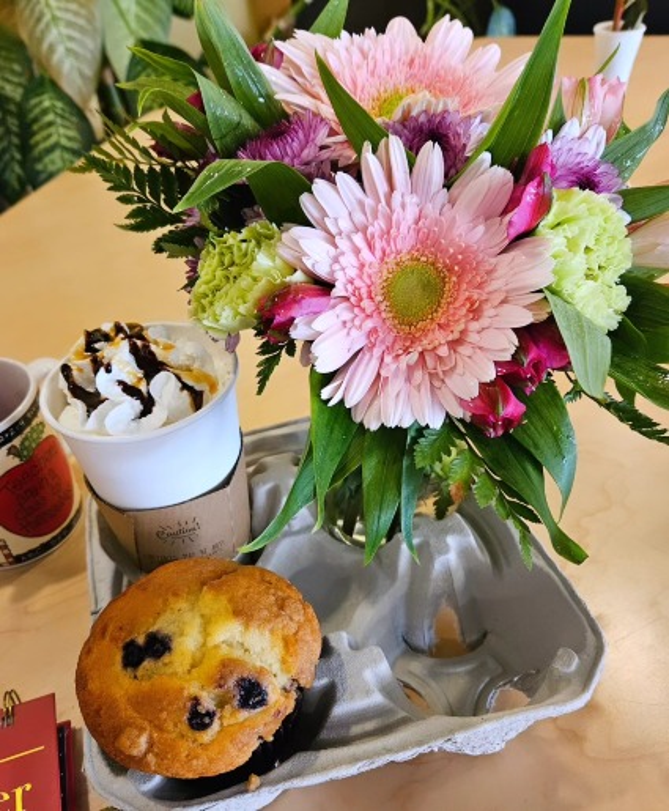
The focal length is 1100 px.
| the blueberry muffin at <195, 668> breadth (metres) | 0.09 |
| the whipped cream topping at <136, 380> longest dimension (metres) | 0.07 |
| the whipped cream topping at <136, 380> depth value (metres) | 0.49 |
